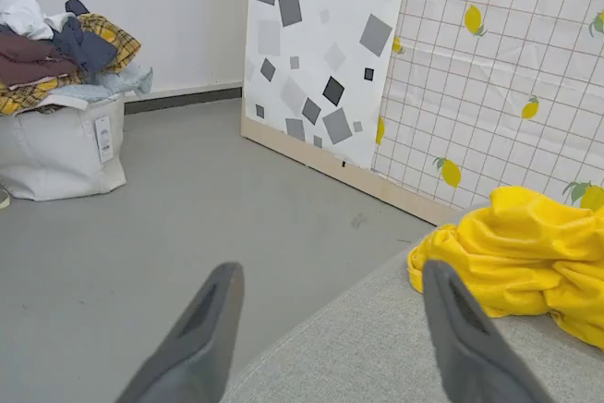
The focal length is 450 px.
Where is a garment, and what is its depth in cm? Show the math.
Location: (26, 59)
Opposite edges: (8, 85), (19, 36)
Size in the image = sqrt((19 - 8)^2 + (85 - 36)^2) = 50 px
True size ≈ 10.2 cm
Depth = focal length * true size / size in the image = 450 * 10.2 / 50 = 91.8 cm
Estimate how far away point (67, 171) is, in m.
1.10
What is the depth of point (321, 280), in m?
0.99
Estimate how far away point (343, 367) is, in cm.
30.3
